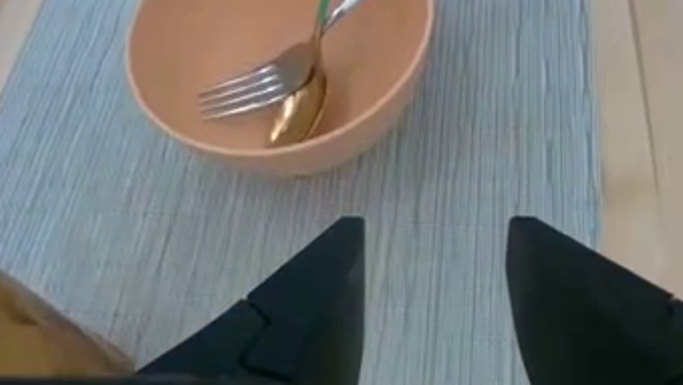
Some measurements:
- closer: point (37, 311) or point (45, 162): Point (37, 311).
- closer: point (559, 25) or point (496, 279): Point (496, 279).
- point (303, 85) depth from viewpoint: 33.9 centimeters.
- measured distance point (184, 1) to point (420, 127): 14.1 centimeters.
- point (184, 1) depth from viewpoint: 34.0 centimeters.
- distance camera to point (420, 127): 34.6 centimeters.
